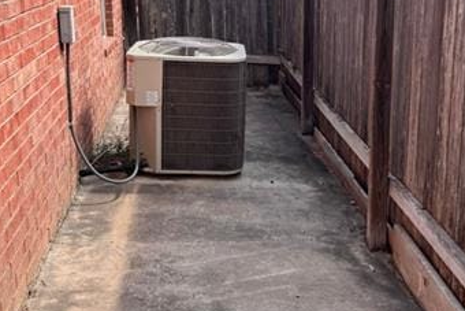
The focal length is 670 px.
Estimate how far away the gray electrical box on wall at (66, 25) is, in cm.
428.5
